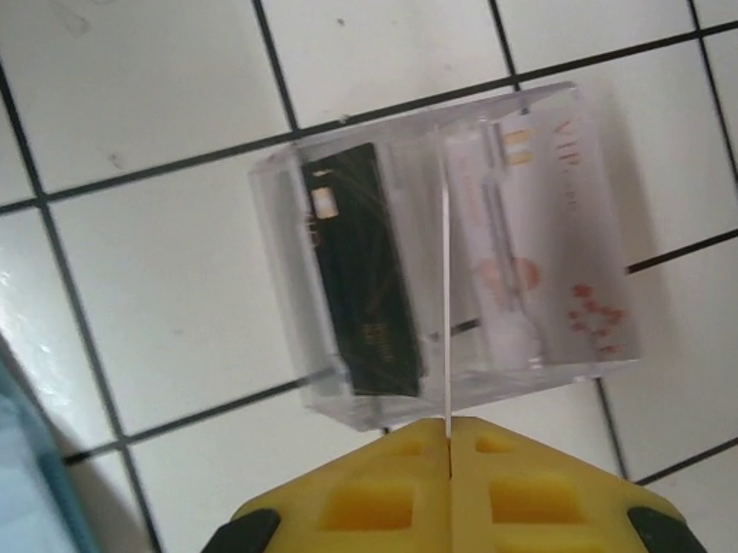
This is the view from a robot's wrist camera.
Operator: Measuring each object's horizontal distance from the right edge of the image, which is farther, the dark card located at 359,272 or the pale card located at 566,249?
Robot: The dark card
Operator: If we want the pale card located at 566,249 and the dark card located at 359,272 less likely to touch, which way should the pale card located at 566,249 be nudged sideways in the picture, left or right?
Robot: Right
